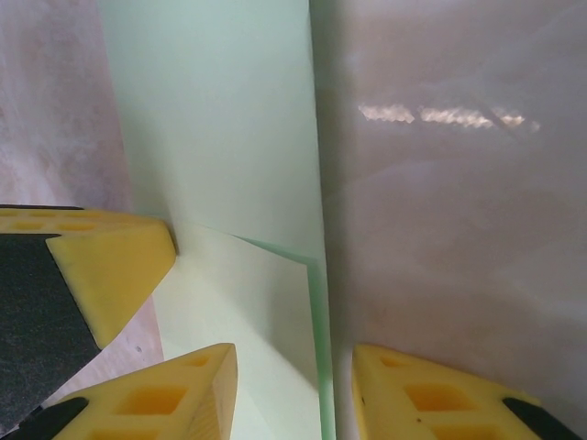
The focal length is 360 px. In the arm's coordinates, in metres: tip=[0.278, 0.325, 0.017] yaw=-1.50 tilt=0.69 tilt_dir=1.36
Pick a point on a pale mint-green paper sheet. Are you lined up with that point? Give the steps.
Pale mint-green paper sheet: pixel (213, 75)
Where the gripper would land if lowered vertically: (312, 346)
Offset right in the image ≈ -0.031 m
Offset up in the image ≈ 0.071 m
Image right, in the arm's axes = (cos(yaw), sin(yaw)) = (cos(-1.50), sin(-1.50)) = (0.071, -0.997)
Image up, in the arm's axes = (-sin(yaw), cos(yaw)) = (0.997, 0.071)
Move = offset right * image right + offset up * image up = -0.031 * (0.071, -0.997) + 0.071 * (0.997, 0.071) = (0.069, 0.036) m
Target = tip + move = (0.278, 0.325) + (0.069, 0.036) = (0.347, 0.361) m
Length of the move = sqrt(0.069^2 + 0.036^2) = 0.078 m
Lined up (within 0.02 m)? 0.078 >= 0.02, so no
